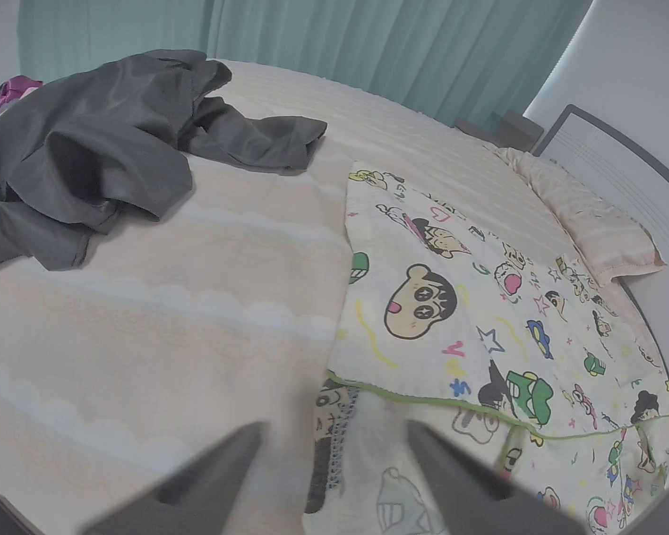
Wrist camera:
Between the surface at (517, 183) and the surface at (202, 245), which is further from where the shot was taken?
Farther: the surface at (517, 183)
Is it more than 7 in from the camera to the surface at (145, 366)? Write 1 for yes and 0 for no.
0
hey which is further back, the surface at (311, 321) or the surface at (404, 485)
The surface at (311, 321), I'd say.
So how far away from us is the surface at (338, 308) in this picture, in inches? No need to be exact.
It's 6 in away.
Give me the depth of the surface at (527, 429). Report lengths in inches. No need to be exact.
4 in.
